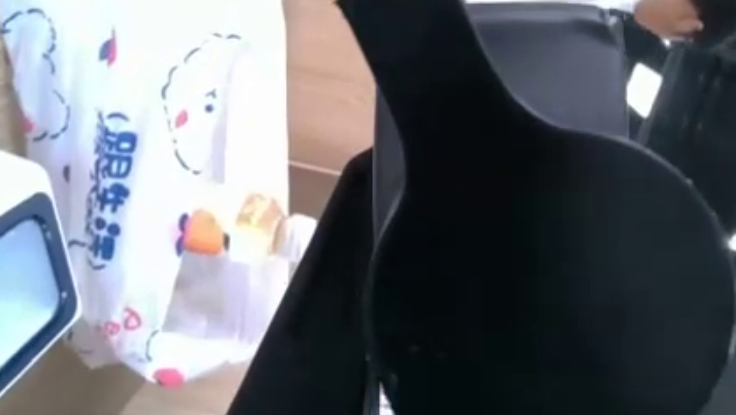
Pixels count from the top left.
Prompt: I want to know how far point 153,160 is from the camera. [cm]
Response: 37.9

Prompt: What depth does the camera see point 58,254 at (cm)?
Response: 35.5

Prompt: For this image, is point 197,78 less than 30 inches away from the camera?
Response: Yes.

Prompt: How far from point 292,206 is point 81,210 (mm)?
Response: 545

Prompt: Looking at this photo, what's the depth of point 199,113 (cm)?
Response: 37.9

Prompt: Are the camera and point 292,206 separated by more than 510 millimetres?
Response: Yes.

